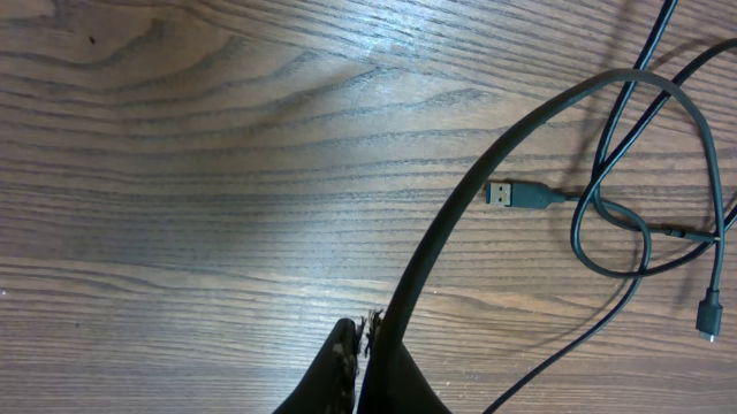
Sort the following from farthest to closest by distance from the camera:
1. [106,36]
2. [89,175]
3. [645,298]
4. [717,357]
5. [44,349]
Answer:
1. [717,357]
2. [645,298]
3. [44,349]
4. [89,175]
5. [106,36]

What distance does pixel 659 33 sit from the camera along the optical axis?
0.184 m

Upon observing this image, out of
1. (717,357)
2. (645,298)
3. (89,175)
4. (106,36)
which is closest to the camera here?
(106,36)

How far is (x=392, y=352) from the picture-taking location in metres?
0.074

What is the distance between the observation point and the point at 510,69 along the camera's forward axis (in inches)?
7.30

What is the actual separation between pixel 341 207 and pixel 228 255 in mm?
66

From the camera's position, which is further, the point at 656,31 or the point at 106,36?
the point at 656,31

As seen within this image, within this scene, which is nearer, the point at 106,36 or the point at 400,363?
the point at 400,363

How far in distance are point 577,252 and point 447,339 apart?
101 millimetres

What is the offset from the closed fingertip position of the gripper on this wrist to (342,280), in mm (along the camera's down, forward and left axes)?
(9, 125, 15)

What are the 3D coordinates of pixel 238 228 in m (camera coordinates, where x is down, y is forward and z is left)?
(0.011, 0.196, 0.068)

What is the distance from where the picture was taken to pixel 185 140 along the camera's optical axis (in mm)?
174

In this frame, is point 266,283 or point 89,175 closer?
point 89,175

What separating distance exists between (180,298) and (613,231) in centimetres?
26.8

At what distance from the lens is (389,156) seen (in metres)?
0.193

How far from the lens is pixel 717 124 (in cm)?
22.0

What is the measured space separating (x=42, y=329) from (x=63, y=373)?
3.3 cm

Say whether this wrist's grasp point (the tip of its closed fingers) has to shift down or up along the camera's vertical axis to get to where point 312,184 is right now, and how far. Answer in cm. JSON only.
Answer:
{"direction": "up", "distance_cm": 4.6}

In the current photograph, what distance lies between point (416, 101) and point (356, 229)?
2.94 inches

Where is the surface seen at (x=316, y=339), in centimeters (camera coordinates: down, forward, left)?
(8.3, 23.5, 3.4)

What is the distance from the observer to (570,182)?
0.219 m

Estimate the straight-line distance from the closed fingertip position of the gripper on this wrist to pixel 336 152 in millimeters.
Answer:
112

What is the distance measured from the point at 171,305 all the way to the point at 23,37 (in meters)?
0.139

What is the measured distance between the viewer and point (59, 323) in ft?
0.660

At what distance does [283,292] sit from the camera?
21.6 cm

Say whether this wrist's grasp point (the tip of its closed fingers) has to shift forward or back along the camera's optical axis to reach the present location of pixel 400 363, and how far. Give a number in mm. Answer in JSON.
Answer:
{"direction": "back", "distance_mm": 26}

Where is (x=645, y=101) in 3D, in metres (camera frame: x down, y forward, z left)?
(-0.059, 0.205, -0.153)
